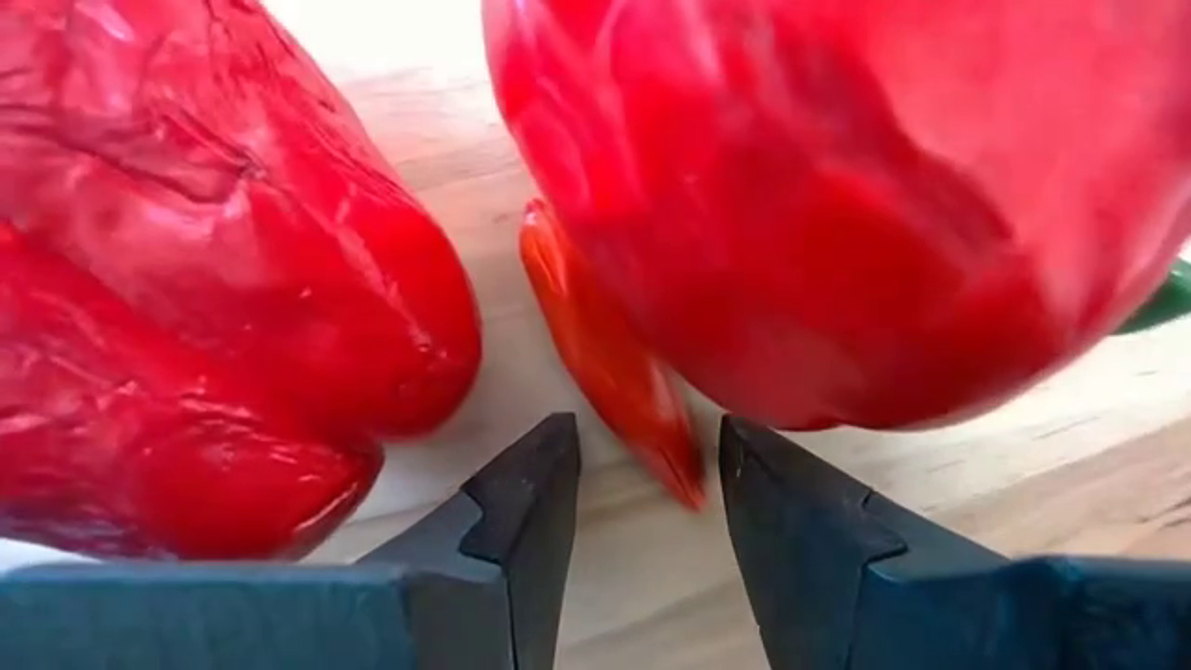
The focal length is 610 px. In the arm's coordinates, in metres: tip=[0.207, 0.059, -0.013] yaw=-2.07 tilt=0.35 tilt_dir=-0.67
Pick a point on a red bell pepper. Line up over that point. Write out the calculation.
Red bell pepper: at (196, 174)
Spot straight below the gripper: (655, 445)
Offset right in the image ≈ -0.053 m
Offset up in the image ≈ 0.036 m
Image right, in the arm's axes = (cos(yaw), sin(yaw)) = (cos(-2.07), sin(-2.07)) = (-0.479, -0.878)
Image up, in the arm's axes = (-sin(yaw), cos(yaw)) = (0.878, -0.479)
Move = offset right · image right + offset up · image up = -0.053 · (-0.479, -0.878) + 0.036 · (0.878, -0.479) = (0.057, 0.029) m
Target = tip + move = (0.207, 0.059) + (0.057, 0.029) = (0.264, 0.088) m
Length of the move = √(0.057² + 0.029²) = 0.064 m
Already lined up (within 0.02 m)? 0.064 ≥ 0.02, so no
